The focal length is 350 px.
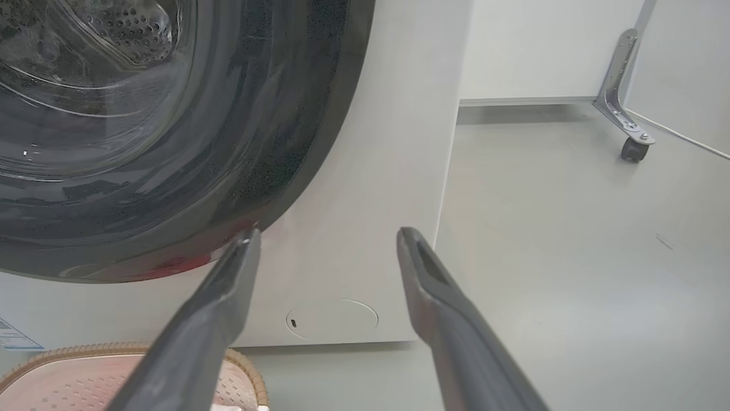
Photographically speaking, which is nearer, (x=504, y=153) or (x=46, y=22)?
(x=46, y=22)

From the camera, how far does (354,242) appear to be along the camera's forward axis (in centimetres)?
33.9

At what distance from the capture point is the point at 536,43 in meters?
0.838

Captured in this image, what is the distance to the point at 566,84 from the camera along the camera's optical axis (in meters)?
0.911

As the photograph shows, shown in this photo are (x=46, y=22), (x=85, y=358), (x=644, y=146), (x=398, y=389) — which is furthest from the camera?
(x=644, y=146)

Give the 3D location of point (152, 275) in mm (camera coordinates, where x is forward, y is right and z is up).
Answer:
(312, -202, -66)

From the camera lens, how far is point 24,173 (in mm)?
262

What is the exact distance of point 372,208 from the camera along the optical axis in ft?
1.030

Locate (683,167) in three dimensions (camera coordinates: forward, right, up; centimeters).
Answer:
(82.6, 73.0, 8.6)

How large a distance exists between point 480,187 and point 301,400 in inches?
22.22

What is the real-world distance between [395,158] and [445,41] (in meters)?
0.089

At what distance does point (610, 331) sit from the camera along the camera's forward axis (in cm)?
50.6

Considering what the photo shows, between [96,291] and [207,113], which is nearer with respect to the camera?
[207,113]

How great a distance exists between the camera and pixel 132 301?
372 millimetres

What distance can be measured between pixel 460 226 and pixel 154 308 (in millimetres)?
530

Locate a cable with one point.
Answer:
(721, 154)

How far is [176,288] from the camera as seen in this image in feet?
1.188

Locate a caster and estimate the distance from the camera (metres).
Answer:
(629,151), 0.840 metres

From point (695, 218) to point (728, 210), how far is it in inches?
3.41
